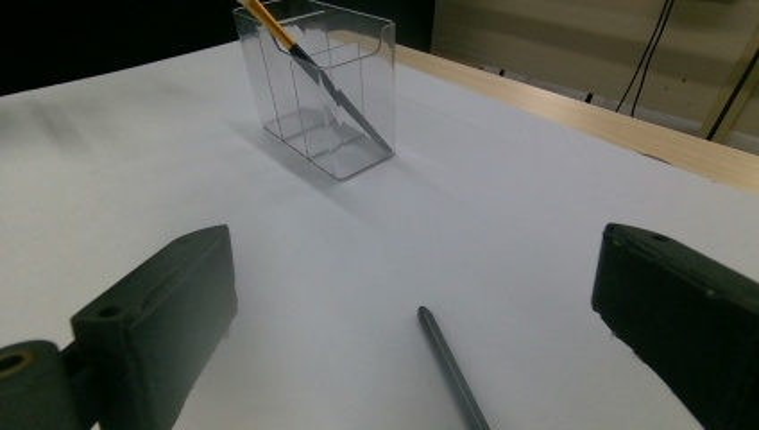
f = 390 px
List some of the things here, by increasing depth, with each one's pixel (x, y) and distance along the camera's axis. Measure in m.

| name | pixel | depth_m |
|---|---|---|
| dark gray pen | [455, 378] | 0.166 |
| clear plastic organizer | [337, 111] | 0.258 |

